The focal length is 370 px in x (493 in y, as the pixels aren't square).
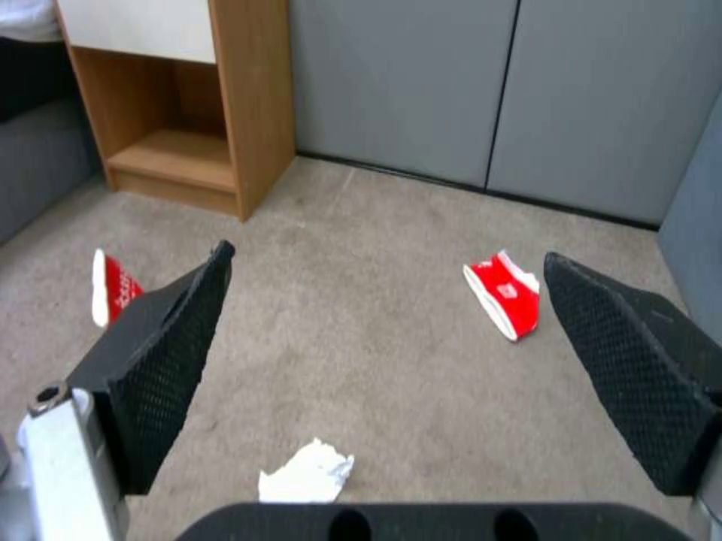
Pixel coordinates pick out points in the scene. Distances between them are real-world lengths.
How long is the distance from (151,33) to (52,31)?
249 millimetres

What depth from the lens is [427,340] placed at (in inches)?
25.28

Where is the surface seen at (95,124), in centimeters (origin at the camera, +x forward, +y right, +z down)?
(86.8, -63.9, -27.2)

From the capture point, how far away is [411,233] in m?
0.856

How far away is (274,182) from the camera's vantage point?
99.0 cm

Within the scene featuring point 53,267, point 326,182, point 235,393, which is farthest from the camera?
point 326,182

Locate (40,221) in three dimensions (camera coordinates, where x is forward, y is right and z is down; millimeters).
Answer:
(862, -765, -97)

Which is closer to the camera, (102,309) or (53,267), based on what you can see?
(102,309)

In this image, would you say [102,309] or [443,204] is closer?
[102,309]

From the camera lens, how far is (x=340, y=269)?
2.516 feet

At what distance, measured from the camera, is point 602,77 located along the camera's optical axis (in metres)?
0.788

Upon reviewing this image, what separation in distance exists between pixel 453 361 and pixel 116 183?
0.910 m

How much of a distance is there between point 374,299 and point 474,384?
0.726ft

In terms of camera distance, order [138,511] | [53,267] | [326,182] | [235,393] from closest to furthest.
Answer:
[138,511] < [235,393] < [53,267] < [326,182]

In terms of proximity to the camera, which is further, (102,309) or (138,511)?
(102,309)

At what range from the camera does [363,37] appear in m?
0.917

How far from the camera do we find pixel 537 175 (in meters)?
0.920

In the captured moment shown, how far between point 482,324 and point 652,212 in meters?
0.546

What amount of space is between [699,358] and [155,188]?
105.5cm

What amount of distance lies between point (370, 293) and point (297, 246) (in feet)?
0.666

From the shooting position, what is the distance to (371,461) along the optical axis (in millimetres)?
498

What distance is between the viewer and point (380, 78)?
94.5cm

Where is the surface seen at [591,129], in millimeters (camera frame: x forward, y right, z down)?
(837, 529, -252)
